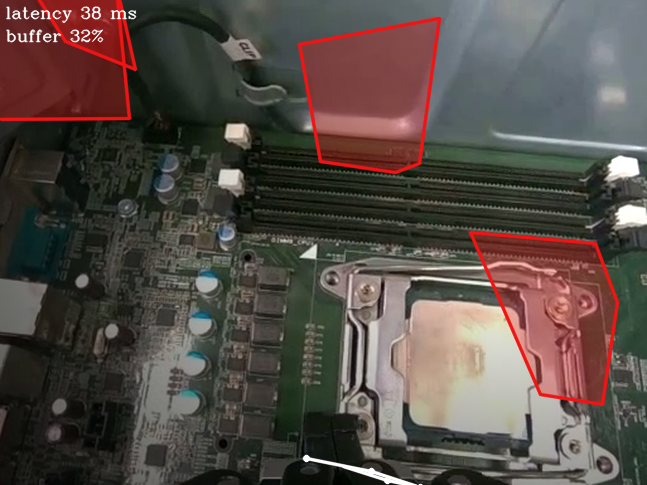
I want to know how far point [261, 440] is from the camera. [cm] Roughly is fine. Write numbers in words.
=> Sixteen centimetres.
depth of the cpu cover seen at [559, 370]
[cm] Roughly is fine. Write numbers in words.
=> Seventeen centimetres.
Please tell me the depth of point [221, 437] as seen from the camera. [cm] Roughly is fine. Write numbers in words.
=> Sixteen centimetres.
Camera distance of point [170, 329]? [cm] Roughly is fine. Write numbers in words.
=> Eighteen centimetres.
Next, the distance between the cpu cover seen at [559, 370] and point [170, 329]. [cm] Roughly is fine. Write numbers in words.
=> Fourteen centimetres.
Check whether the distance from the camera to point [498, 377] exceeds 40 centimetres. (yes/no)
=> No.
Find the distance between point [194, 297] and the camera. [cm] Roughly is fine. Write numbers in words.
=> Eighteen centimetres.
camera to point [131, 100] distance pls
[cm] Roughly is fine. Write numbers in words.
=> Nineteen centimetres.
